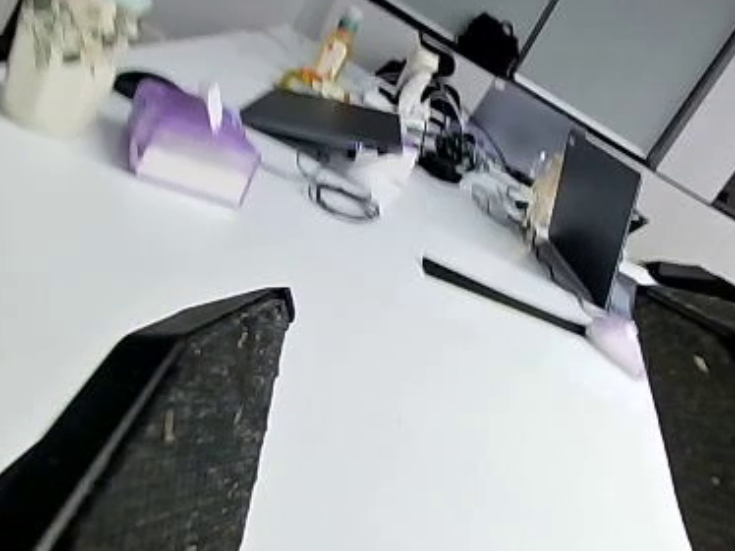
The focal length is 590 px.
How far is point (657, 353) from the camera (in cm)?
8.9
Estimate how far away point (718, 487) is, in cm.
7.2
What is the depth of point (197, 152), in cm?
53.4
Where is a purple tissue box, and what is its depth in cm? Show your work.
Position in the image: (179, 154)
Opposite edges: (174, 187), (206, 104)
Size in pixels = √((206 − 174)² + (187 − 104)²) = 89 px
Actual size ≈ 8.6 cm
Depth = focal length × actual size ÷ size in pixels = 590 × 8.6 ÷ 89 = 57.0 cm
